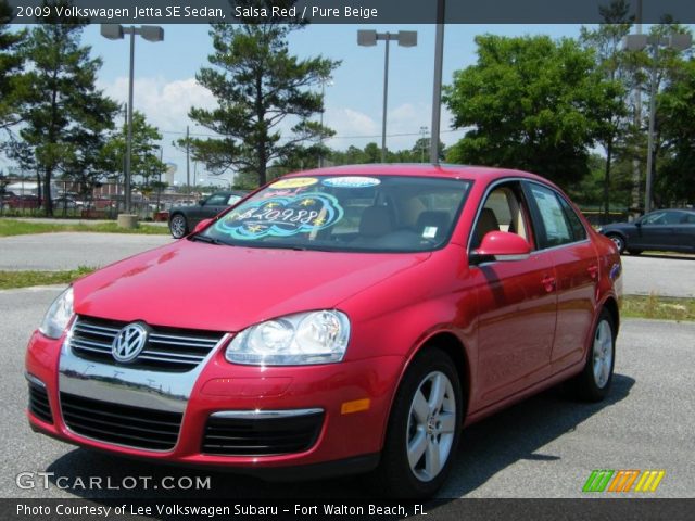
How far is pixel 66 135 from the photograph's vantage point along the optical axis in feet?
161

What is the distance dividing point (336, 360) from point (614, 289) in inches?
142

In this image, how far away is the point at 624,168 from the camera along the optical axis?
6359 cm

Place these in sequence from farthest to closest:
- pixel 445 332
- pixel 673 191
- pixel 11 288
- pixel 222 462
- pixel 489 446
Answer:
pixel 673 191
pixel 11 288
pixel 489 446
pixel 445 332
pixel 222 462

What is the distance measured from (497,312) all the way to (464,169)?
3.93 ft

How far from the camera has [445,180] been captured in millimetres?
4945

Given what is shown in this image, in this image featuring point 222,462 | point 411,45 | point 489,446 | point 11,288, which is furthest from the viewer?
point 411,45

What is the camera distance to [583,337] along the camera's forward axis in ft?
18.7

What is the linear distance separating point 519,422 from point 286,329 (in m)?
2.61

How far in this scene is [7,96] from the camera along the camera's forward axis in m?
45.4

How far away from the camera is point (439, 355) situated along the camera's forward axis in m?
3.87

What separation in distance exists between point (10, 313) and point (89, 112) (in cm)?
4319

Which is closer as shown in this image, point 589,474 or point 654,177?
point 589,474

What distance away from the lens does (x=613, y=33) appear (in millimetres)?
59094

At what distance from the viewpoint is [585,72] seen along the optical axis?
48.3 meters

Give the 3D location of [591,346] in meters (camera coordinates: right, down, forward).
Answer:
(1.77, 0.63, 5.88)

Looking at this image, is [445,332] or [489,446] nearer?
[445,332]

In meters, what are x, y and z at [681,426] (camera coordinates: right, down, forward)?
(2.26, 1.12, 5.46)

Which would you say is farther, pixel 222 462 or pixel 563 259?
pixel 563 259

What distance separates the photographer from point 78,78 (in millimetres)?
48250

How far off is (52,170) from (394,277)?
50142 mm

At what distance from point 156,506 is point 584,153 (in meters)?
49.2

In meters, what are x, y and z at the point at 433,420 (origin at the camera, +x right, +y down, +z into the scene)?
(0.42, 0.77, 3.89)
